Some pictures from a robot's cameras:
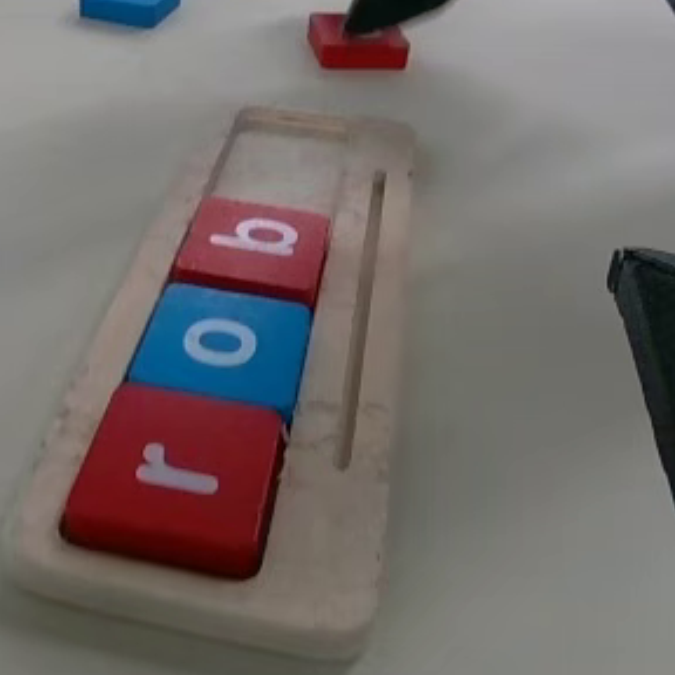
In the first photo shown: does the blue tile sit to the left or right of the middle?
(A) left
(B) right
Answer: A
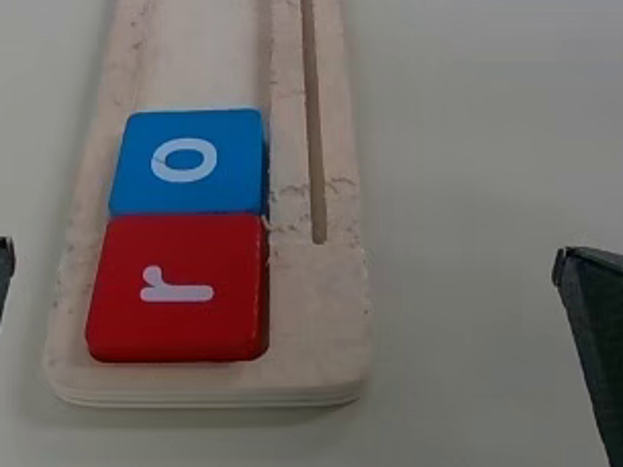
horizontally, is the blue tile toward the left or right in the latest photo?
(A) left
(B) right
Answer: A
